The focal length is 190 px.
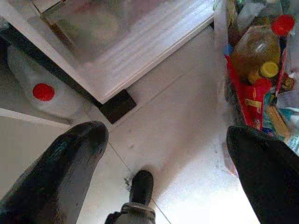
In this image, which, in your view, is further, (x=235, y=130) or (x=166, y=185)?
(x=166, y=185)

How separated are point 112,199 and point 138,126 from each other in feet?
0.829

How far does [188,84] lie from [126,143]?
298 millimetres

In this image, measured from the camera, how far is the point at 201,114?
25.57 inches

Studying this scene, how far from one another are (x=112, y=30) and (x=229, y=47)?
34.5cm

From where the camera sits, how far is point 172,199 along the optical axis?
61.7 centimetres

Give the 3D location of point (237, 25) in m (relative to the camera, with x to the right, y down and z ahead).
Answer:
(0.228, -0.218, 0.487)

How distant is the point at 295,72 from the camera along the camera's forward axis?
0.414 metres

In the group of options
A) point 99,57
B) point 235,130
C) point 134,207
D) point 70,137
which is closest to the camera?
point 70,137

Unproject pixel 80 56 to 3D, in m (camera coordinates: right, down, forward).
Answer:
(-0.206, -0.158, 0.565)

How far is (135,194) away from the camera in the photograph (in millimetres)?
548

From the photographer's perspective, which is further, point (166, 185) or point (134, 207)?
point (166, 185)

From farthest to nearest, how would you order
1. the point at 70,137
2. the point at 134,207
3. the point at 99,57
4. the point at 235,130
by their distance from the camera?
the point at 99,57 → the point at 134,207 → the point at 235,130 → the point at 70,137

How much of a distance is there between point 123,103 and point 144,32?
0.236 meters

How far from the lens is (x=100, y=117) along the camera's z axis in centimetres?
65.4

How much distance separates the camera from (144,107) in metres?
0.656

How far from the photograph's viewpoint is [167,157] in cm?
63.4

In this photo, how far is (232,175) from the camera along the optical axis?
622 mm

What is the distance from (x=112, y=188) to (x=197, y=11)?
0.646 meters

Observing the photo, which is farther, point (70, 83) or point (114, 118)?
point (114, 118)

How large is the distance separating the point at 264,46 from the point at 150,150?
0.435 m

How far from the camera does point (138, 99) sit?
0.660 metres

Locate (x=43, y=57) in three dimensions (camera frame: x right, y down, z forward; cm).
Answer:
(-16.9, -8.4, 30.0)
